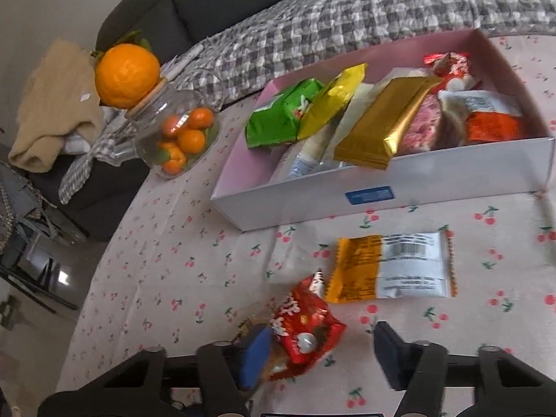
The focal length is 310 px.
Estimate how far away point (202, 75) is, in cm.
42.9
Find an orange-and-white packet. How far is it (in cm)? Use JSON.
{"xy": [392, 268], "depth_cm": 16.9}
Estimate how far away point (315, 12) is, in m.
0.351
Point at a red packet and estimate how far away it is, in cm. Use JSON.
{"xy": [308, 327], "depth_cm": 15.4}
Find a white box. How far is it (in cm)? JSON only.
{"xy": [386, 193], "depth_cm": 19.8}
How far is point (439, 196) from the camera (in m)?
0.193
